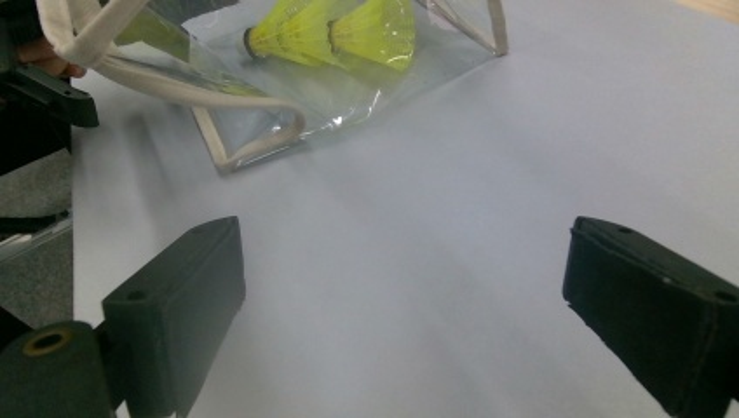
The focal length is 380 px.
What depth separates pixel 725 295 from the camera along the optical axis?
63 mm

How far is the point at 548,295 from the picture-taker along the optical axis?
7.46 inches

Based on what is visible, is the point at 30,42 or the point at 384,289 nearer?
the point at 384,289

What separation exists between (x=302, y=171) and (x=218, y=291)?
191mm

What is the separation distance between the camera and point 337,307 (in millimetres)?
203

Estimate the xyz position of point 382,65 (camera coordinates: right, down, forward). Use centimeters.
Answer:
(1.1, -11.8, 31.2)

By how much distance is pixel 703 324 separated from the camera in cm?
6.1

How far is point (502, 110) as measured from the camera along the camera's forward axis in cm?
27.1

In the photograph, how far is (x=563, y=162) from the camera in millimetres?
235

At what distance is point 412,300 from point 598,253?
0.125m

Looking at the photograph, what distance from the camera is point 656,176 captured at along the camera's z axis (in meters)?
0.219

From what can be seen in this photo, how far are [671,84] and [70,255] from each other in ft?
4.752

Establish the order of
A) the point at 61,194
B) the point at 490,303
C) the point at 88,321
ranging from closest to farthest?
1. the point at 490,303
2. the point at 88,321
3. the point at 61,194

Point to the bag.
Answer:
[264,114]

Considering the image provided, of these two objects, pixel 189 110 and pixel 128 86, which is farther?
pixel 189 110

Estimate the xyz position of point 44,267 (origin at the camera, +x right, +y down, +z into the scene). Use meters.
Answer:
(-0.982, 0.178, 1.137)

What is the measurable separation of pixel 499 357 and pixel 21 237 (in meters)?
1.508

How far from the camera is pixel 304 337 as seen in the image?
0.196 m
